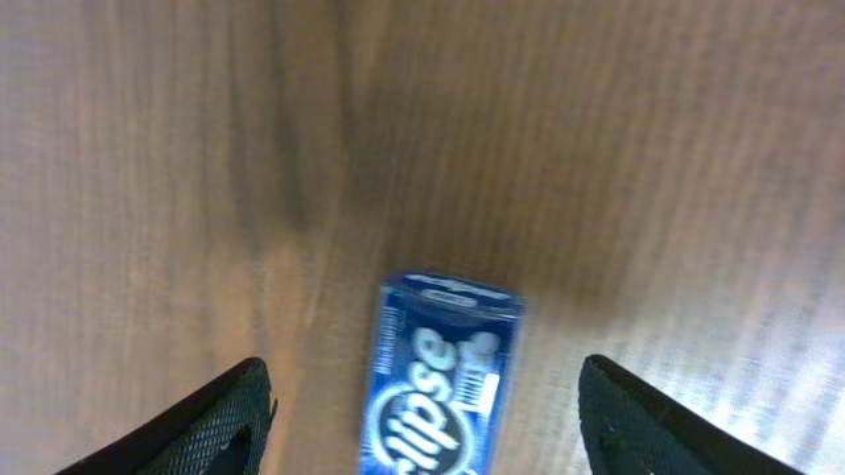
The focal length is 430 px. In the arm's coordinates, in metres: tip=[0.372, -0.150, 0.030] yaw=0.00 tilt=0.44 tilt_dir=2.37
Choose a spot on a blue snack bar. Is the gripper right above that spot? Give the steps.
Blue snack bar: at (444, 341)
Going straight down, the gripper lands at: (441, 359)
Offset right in the picture ≈ 0.000 m
Offset up in the picture ≈ 0.005 m
Picture right, in the arm's axes = (cos(yaw), sin(yaw)) = (cos(0.00), sin(0.00)) = (1.000, 0.000)
Picture up, in the arm's axes = (-sin(yaw), cos(yaw)) = (0.000, 1.000)
Move = offset right × picture right + offset up × picture up = 0.000 × (1.000, 0.000) + 0.005 × (0.000, 1.000) = (0.000, 0.005) m
Target = tip + move = (0.372, -0.150) + (0.000, 0.005) = (0.372, -0.145) m
Distance to move = √(0.000² + 0.005²) = 0.005 m
Lined up (within 0.02 m)? 0.005 < 0.02, so yes
